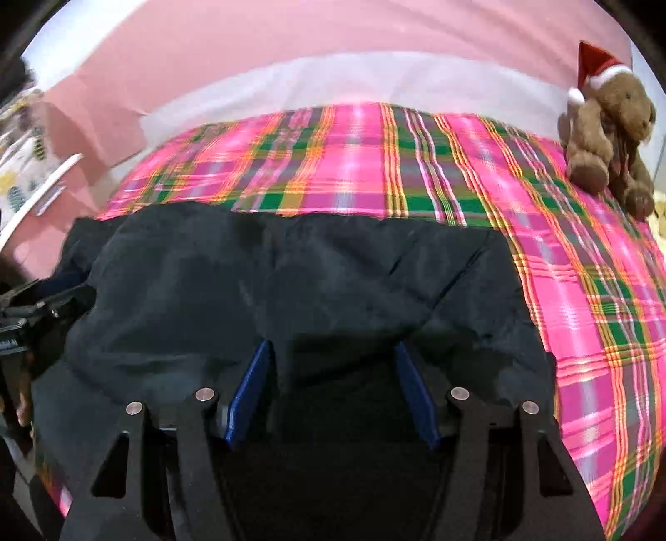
Query: Nearer to camera: point (164, 195), or point (278, 116)?
Result: point (164, 195)
Query: Nearer to camera: point (171, 344), or point (299, 107)?
Result: point (171, 344)
Query: Nearer to camera: point (198, 138), or point (194, 417)?
Result: point (194, 417)
Query: Tell me the distance from the viewpoint to point (366, 303). [cm] Digits only.
Result: 13.8
Query: what is distance between point (366, 303) and point (278, 116)
[cm] Digits only.
Result: 63.9
Query: Measure how far point (164, 195) and point (194, 417) are from each other. [cm] Digits only.
Result: 50.1
